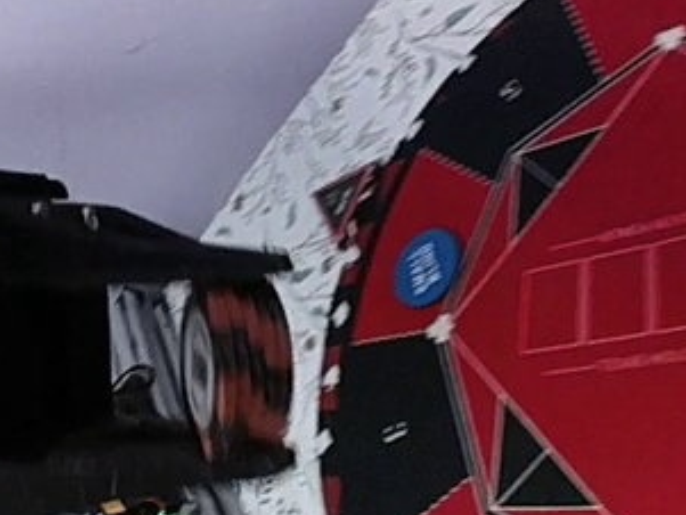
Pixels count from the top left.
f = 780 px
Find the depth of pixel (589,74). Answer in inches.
~16.6 in
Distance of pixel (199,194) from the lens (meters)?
~0.740 m
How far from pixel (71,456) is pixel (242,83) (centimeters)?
~56.2 cm
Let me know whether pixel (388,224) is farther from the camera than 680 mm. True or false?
False
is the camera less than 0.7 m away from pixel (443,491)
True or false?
True
